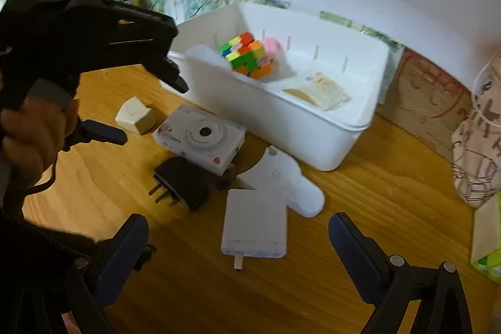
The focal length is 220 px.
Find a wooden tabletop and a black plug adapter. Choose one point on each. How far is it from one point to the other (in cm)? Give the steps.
Wooden tabletop: at (318, 285), depth ≈ 16.2 cm
Black plug adapter: at (182, 185), depth ≈ 20.3 cm
Offset across the image ≈ 15.4 cm
Depth offset = 20.3 − 16.2 = 4.1 cm
Total distance = √(offset across the image² + depth offset²) = √(15.4² + 4.1²) = 15.9 cm
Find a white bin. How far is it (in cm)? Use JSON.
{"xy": [289, 122], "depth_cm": 20.4}
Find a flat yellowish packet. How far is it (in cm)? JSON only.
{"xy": [318, 93], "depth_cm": 27.8}
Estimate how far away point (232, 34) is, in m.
0.412
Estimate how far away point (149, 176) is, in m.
0.237
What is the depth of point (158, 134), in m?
0.225
